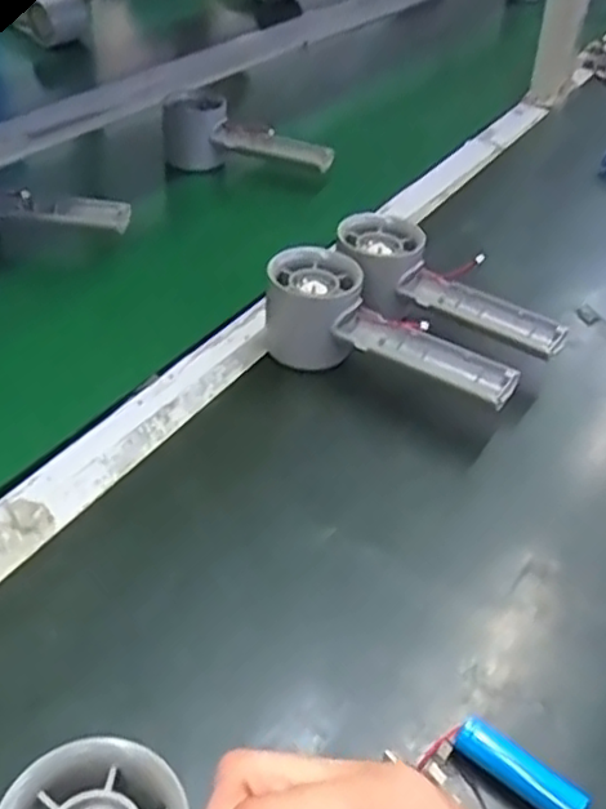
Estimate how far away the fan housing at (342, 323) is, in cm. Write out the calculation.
Endpoints: (265, 320), (519, 372)
Physical size ≈ 15.6 cm
Size in pixels = √((519 − 265)² + (372 − 320)²) = 259 px
Focal length ≈ 800 px
Distance = focal length × physical size / size in pixels = 800 × 15.6 / 259 = 48.2 cm
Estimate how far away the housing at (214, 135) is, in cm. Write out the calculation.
Endpoints: (163, 149), (333, 150)
Physical size ≈ 15.2 cm
Size in pixels = √((333 − 163)² + (150 − 149)²) = 170 px
Distance = focal length × physical size / size in pixels = 800 × 15.2 / 170 = 71.5 cm
